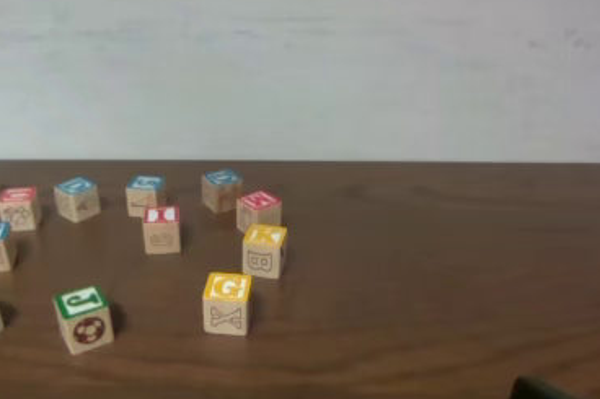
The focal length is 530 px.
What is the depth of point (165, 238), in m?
0.443
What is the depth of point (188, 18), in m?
0.544
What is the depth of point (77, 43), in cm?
56.2
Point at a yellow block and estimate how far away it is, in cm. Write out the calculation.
Position in the image: (225, 284)
Opposite edges: (206, 285), (250, 288)
Size in pixels = √((250 − 206)² + (288 − 285)²) = 44 px
Actual size ≈ 3.0 cm
Distance from the camera = focal length × actual size ÷ size in pixels = 530 × 3.0 ÷ 44 = 36.1 cm
